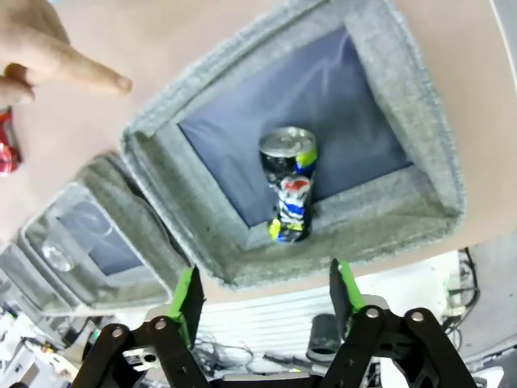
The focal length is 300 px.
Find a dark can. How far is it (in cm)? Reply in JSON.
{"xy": [287, 149], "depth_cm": 25.8}
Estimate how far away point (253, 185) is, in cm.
34.2
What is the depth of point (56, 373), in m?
2.027
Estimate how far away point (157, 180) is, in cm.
31.4
